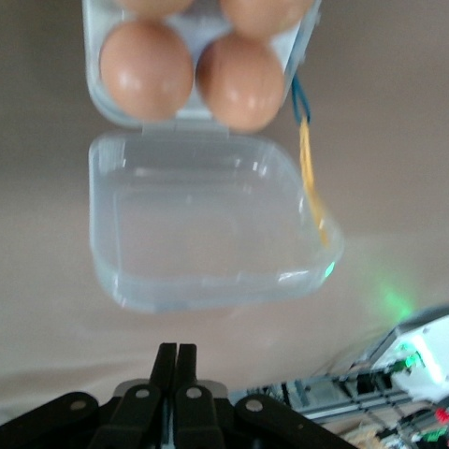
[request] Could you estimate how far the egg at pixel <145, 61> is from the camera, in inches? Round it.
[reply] 6
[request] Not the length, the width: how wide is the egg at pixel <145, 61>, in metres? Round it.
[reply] 0.04
